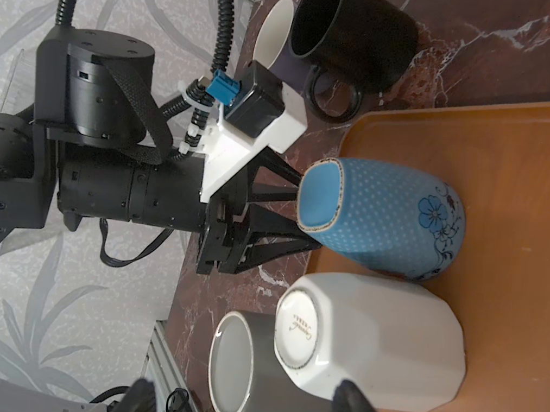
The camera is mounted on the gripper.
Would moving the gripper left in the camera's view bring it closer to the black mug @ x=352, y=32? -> no
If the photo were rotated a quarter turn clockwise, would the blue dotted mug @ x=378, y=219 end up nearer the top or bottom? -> bottom
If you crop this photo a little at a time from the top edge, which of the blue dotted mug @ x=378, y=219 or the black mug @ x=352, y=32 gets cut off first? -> the black mug
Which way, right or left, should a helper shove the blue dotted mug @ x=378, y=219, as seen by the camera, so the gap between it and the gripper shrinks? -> left
